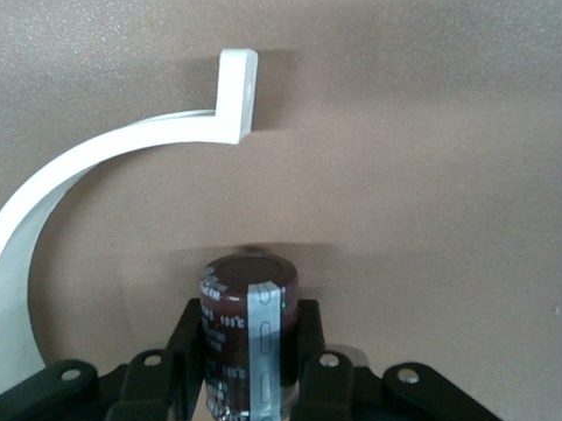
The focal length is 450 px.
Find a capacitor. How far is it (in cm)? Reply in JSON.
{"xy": [246, 339], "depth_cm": 12.9}
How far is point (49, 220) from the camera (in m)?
0.159
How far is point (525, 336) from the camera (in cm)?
16.5
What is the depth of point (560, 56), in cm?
13.7
